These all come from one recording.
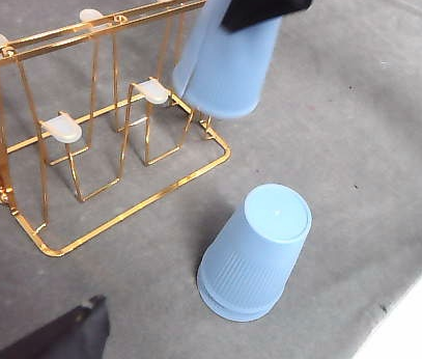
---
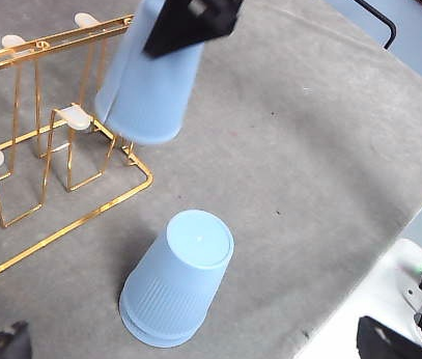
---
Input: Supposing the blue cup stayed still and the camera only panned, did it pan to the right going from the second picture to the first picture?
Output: No.
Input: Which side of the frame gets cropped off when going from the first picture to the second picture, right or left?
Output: Left.
